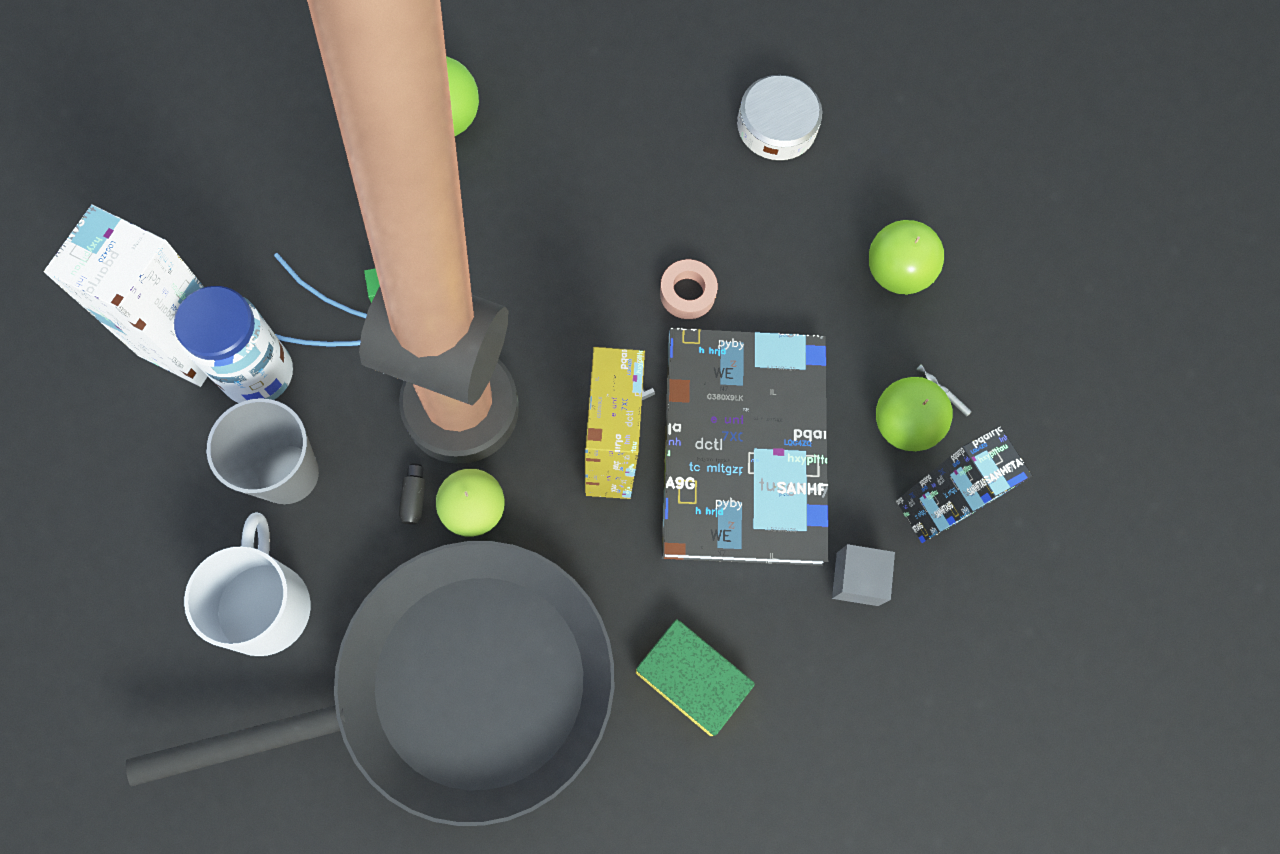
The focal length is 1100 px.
1. Is the cup near (263,452) at less than 20 in from the camera?
no
2. What is the distance between the camera and the jar near (232,344) (inches)?
36.6 in
3. Checking: how far is the box near (128,286) from my camera right now (inches)?
34.5 in
4. Give the 3D distance separating the sponge near (694,678) and the spot at pixel (806,363). In inches, please.
12.6 in
5. How far is the sponge near (694,678) from where the picture was taken (inches)?
38.4 in
